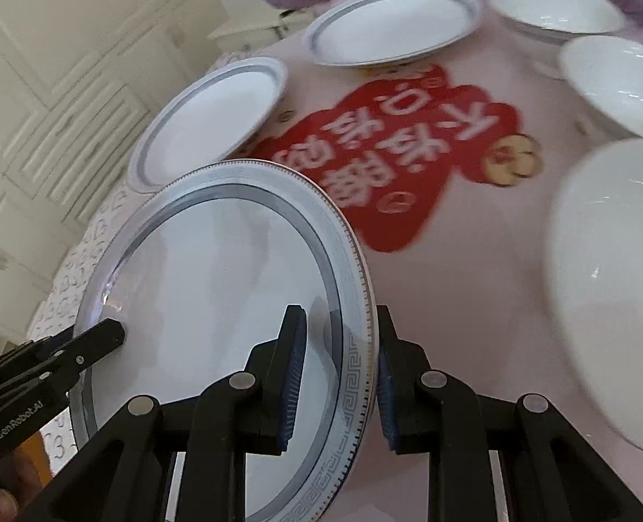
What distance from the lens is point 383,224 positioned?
0.205 metres

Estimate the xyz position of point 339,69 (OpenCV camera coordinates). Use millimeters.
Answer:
(18, -198, 311)

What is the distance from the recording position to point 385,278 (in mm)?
188

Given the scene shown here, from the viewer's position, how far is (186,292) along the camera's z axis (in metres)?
0.177

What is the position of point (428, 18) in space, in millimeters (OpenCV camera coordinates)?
(124, -280, 305)

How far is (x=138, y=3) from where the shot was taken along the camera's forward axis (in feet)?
3.897

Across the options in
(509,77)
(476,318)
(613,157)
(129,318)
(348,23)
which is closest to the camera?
(613,157)

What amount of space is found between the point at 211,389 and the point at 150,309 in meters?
0.130

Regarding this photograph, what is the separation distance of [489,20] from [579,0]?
0.401 ft

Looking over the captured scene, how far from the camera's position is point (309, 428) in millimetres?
109

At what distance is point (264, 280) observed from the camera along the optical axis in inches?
6.04

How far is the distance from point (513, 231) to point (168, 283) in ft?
0.657

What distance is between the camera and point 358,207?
21.8cm

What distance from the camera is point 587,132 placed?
0.173m

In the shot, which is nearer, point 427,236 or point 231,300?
point 231,300

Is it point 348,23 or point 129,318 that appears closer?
point 129,318

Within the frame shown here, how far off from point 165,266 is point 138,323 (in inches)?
1.56

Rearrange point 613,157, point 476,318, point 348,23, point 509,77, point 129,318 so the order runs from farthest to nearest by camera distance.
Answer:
point 348,23
point 509,77
point 129,318
point 476,318
point 613,157

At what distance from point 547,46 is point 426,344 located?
224 mm

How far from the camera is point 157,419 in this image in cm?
6.9

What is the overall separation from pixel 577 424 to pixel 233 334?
0.174 metres

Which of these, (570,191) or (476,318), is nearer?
(570,191)

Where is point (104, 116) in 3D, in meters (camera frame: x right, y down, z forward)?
(-1.121, -0.704, 1.347)
